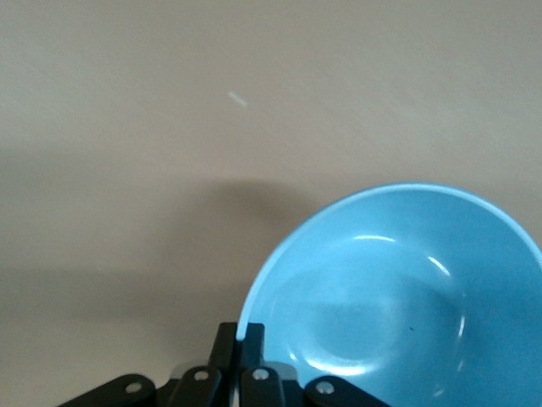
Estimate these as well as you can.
At what distance from the camera does the surface at (246, 250) appear?
a) 530 millimetres
b) 250 millimetres
b) 250 millimetres
I'm trying to figure out if the surface at (488, 324) or the surface at (71, 101) is closer to the camera. Which?
a) the surface at (71, 101)
b) the surface at (488, 324)
b) the surface at (488, 324)
Does the gap between the lens and the surface at (150, 6) exceed 500 millimetres?
a) No
b) Yes
a) No
Not the pixel distance, the real one: how far is the surface at (246, 250) from the surface at (149, 102)?
a) 183 millimetres
b) 107 millimetres
b) 107 millimetres
